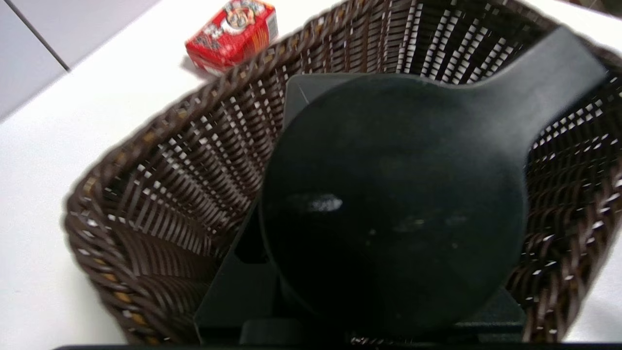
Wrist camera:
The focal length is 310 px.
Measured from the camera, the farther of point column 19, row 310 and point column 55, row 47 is point column 55, row 47.
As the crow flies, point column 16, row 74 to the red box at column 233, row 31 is 215 mm.
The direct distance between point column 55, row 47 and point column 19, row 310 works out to 257 mm.
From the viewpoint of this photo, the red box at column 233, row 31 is 306 mm away.
